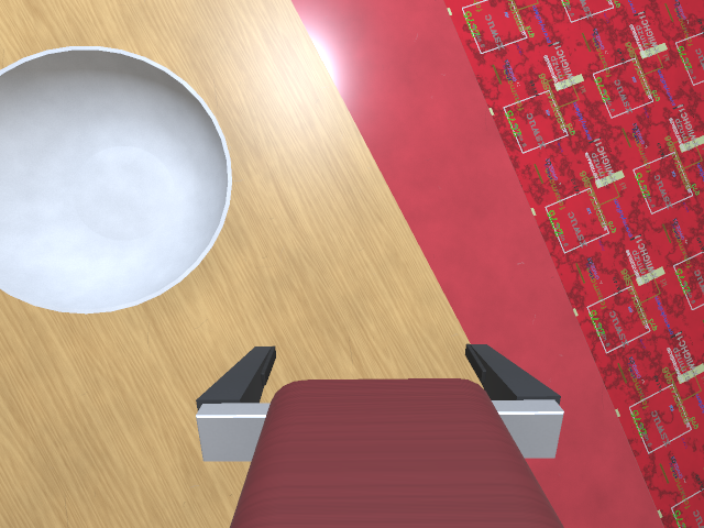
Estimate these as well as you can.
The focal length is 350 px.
Tell me how far into the scene the bowl seen at column 105, row 179 sits, measured from the camera. [cm] Format: JSON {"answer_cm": 29.3}
Based on this photo, what's the distance between the bowl seen at column 105, row 179 and the spot at column 628, row 480? [cm] Format: JSON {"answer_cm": 54.7}
how far away is the spot at column 666, row 215 from the camera in this shot
[cm] Format: JSON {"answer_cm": 112.4}
For this image, determine the depth of the spot at column 128, row 285. [cm] Format: JSON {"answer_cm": 27.2}
For this image, determine the depth of the spot at column 628, row 480. [cm] Format: JSON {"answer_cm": 33.9}
Tell me: the spot at column 410, row 370 or the spot at column 579, row 167, which is nearer the camera? Format: JSON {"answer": "spot at column 410, row 370"}
Range to the spot at column 36, row 251? [cm] Format: JSON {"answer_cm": 27.0}
how far away is the spot at column 666, row 215 from the spot at column 410, row 370
[cm] Format: JSON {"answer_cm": 126.6}
